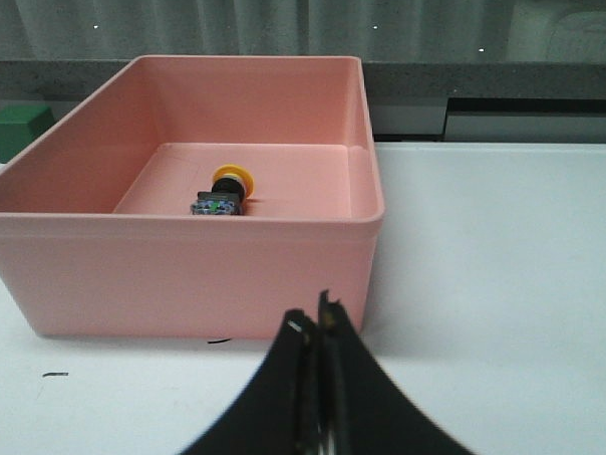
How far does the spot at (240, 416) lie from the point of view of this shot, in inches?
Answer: It's roughly 2.9 in from the lens.
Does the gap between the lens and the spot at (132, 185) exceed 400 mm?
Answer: yes
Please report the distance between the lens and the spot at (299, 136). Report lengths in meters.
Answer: It's 0.570 m away.
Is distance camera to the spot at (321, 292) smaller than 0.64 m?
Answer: yes
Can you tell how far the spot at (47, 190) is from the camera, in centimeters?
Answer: It's about 36.0 cm away.
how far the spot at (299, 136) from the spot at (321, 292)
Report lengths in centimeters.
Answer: 30.9 cm or so.
